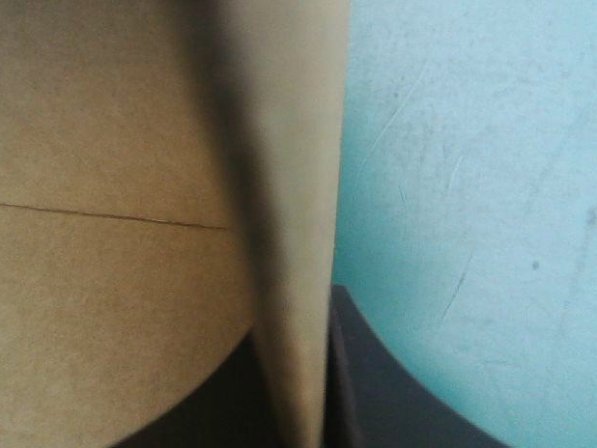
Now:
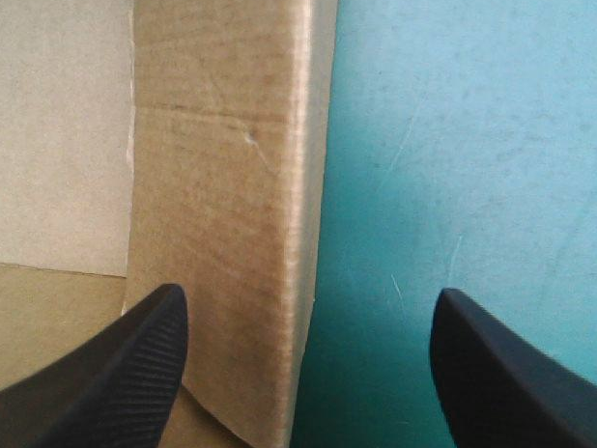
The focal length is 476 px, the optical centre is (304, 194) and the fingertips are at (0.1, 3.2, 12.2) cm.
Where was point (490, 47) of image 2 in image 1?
[492, 10]
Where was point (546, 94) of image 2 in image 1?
[535, 47]
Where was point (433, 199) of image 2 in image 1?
[439, 125]
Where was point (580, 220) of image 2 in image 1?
[560, 149]
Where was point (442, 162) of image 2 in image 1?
[449, 95]
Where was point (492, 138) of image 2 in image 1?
[490, 79]
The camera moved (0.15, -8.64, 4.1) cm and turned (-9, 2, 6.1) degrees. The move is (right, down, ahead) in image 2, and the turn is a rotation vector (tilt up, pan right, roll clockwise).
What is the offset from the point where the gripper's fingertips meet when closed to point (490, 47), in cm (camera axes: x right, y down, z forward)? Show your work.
Same point in image 1: (492, 10)
Lens distortion: small
Without the rotation = (492, 10) rotated by (9, -2, -6.1) degrees = (461, -99)
Disparity in y = -99 - 47 = -146 px
Pixels from centre = -99 - 194 = -293 px
Depth = (focal length * move down - pixels from centre * move ahead) / disparity = (476 * (-8.64) - (-293) * 4.1) / (-146) = (-4112.64 - (-1201.3)) / (-146) = -2911.34 / (-146) = 19.9 cm
Right of the camera = (x - centre x) * depth / focal length = (490 - 304) * 19.9 / 476 = 7.8 cm
Down from the camera = (y - centre y) * depth / focal length = (47 - 194) * 19.9 / 476 = -6.1 cm
From the fingertips = (right, down, depth) - fingertips = (7.8, -6.1, 19.9) - (0.1, 3.2, 12.2) = (7.7, -9.3, 7.7) cm
Would closing now pinch that exact spot? no
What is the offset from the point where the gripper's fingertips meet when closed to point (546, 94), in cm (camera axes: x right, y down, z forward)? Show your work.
Same point in image 1: (535, 47)
Lens distortion: small
Without the rotation = (535, 47) rotated by (9, -2, -6.1) degrees = (508, -61)
Disparity in y = -61 - 94 = -155 px
Pixels from centre = -61 - 194 = -255 px
Depth = (focal length * move down - pixels from centre * move ahead) / disparity = (476 * (-8.64) - (-255) * 4.1) / (-155) = (-4112.64 - (-1045.5)) / (-155) = -3067.14 / (-155) = 19.8 cm
Right of the camera = (x - centre x) * depth / focal length = (546 - 304) * 19.8 / 476 = 10.1 cm
Down from the camera = (y - centre y) * depth / focal length = (94 - 194) * 19.8 / 476 = -4.2 cm
From the fingertips = (right, down, depth) - fingertips = (10.1, -4.2, 19.8) - (0.1, 3.2, 12.2) = (10.0, -7.4, 7.6) cm
Would closing now pinch that exact spot? no
